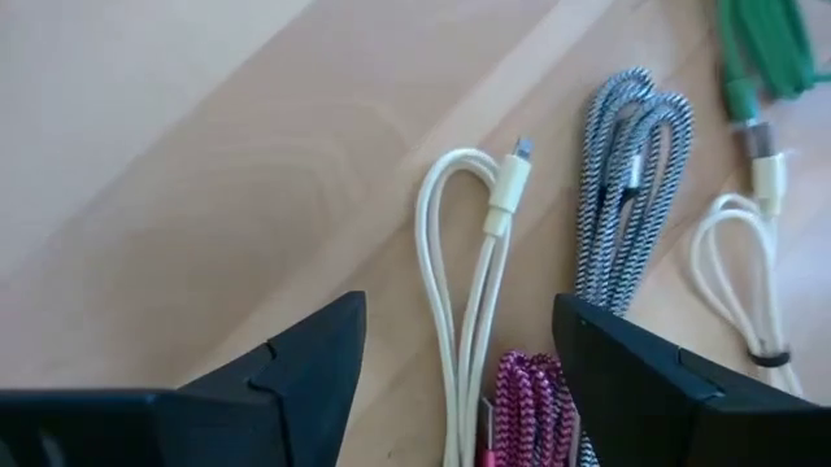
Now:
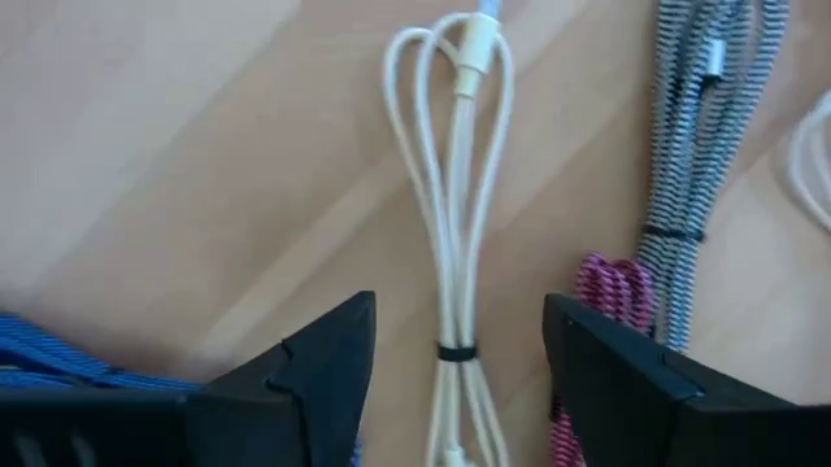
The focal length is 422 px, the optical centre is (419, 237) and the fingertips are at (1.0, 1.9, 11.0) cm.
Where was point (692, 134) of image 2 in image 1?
[613, 241]
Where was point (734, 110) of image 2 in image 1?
[648, 222]
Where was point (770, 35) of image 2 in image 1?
[678, 152]
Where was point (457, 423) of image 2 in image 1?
out of view
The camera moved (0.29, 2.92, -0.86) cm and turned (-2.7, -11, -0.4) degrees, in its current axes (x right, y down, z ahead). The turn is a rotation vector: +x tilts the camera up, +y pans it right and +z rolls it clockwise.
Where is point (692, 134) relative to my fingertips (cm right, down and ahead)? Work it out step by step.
Same point in image 1: (613, 241)
Lens distortion: small
Corrected for the turn = (613, 241) rotated by (2.7, 11, 0.4) degrees = (722, 222)
Shift in y = 222 - 134 = 88 px
Pixels from centre = 222 - 237 = -15 px
Depth = (focal length × move down - pixels from centre × move ahead) / shift = (422 × 2.92 - (-15) × (-0.86)) / 88 = (1232.24 - 12.9) / 88 = 1219.34 / 88 = 13.9 cm
Right of the camera ≈ 9.1 cm
Down from the camera ≈ -3.5 cm
Offset = (right, down, depth) - fingertips = (9.1, -3.5, 13.9) - (1.0, 1.9, 11.0) = (8.1, -5.4, 2.9) cm
Is that point where the fingertips would close? no
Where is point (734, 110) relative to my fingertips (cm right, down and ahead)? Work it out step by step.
Same point in image 1: (648, 222)
Lens distortion: small
Corrected for the turn = (648, 222) rotated by (2.7, 11, 0.4) degrees = (768, 201)
Shift in y = 201 - 110 = 91 px
Pixels from centre = 201 - 237 = -36 px
Depth = (focal length × move down - pixels from centre × move ahead) / shift = (422 × 2.92 - (-36) × (-0.86)) / 91 = (1232.24 - 30.96) / 91 = 1201.28 / 91 = 13.2 cm
Right of the camera = (x - centre x) × depth / focal length = (734 - 419) × 13.2 / 422 = 9.9 cm
Down from the camera = (y - centre y) × depth / focal length = (110 - 237) × 13.2 / 422 = -4.0 cm
Offset = (right, down, depth) - fingertips = (9.9, -4.0, 13.2) - (1.0, 1.9, 11.0) = (8.9, -5.9, 2.2) cm
Is that point where the fingertips would close? no
